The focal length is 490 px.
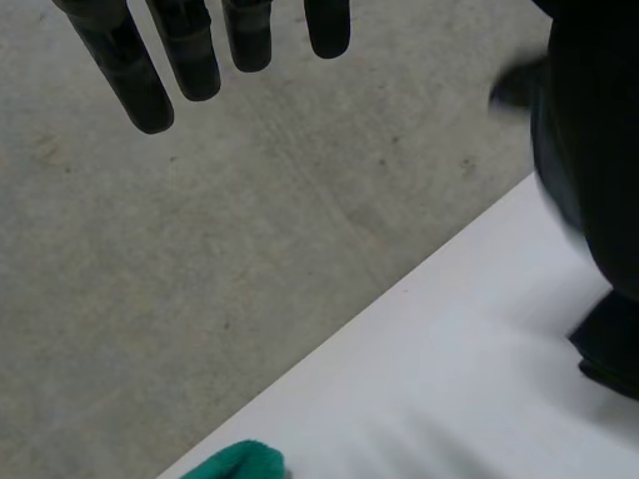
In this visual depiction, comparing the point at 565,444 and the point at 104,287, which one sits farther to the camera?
the point at 104,287

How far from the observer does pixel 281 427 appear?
524 mm

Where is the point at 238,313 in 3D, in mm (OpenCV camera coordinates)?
(-108, 98, 660)

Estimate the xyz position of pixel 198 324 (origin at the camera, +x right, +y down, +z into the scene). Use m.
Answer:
(-0.157, 0.111, 0.648)

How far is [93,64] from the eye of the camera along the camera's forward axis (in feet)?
2.012

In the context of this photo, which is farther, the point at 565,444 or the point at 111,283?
the point at 111,283

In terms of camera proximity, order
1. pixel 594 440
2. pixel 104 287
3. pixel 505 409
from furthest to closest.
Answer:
pixel 104 287 > pixel 505 409 > pixel 594 440

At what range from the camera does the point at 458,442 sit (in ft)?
1.062

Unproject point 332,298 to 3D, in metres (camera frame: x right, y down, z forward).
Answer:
(0.018, 0.082, 0.689)

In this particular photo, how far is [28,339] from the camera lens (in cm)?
60.4

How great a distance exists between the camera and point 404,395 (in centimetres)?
41.9

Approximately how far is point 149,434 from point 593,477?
1.798 feet

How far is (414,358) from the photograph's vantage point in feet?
1.526

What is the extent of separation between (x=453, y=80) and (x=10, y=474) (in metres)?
0.780

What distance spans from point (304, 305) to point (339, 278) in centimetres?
6.2

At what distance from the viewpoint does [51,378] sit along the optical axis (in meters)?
0.610

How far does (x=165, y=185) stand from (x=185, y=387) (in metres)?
0.262

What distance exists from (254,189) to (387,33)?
0.299m

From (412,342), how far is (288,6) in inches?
18.75

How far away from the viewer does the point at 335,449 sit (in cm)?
41.3

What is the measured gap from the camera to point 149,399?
2.088ft

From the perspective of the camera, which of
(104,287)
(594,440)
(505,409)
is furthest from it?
(104,287)
